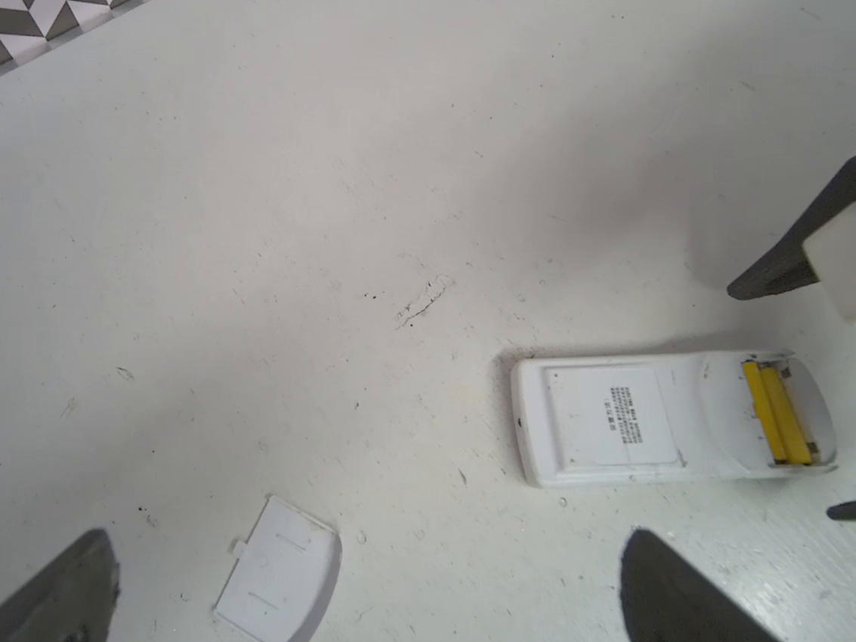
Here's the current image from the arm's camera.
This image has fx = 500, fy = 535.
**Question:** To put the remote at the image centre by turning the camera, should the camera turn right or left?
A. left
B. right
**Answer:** B

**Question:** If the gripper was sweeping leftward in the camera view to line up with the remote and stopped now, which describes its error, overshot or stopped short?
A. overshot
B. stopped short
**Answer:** A

